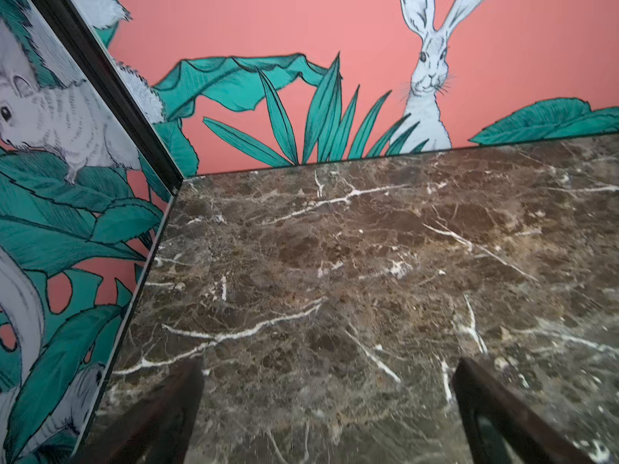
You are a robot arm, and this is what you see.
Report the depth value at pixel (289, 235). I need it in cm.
45.1 cm.

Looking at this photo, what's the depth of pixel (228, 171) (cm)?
59.8 cm.

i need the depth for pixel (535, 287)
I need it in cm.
34.5 cm.

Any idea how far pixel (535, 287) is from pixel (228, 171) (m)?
0.591 m.

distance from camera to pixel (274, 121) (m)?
0.516 m.

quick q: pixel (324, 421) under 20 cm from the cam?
Nope.

